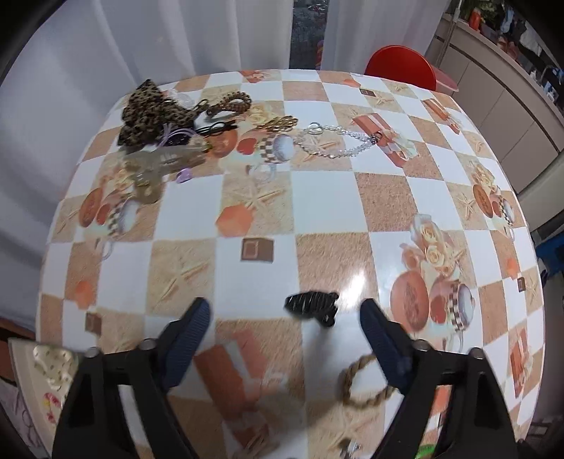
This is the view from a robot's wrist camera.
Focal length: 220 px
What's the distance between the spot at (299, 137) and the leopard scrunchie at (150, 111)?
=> 0.184 m
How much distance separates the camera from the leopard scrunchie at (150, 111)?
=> 0.189 m
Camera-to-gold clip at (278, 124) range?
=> 0.228 m
